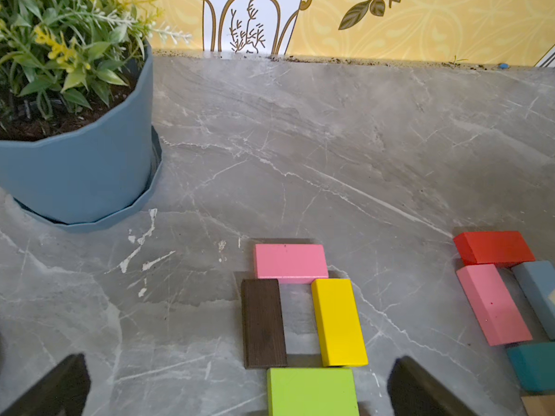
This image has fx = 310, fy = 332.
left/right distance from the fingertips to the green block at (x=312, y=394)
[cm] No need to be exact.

right by 5 cm

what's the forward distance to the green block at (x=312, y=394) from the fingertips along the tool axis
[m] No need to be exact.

about 0.07 m

